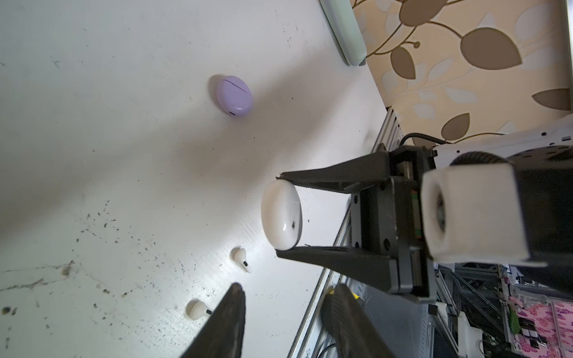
What depth would a depth sensor at the camera report for the spot at [133, 98] in centimeters? Answer: 21.3 centimetres.
How far is it from the spot at [110, 297] over to the white case @ [281, 213] in centimeters? Answer: 16.8 centimetres.
Using depth, how far is the spot at [221, 10] from the spot at [434, 13] in centimeters? Answer: 59.9 centimetres.
camera to the white case @ [281, 213] distance pls
Answer in centimeters. Answer: 14.2 centimetres.
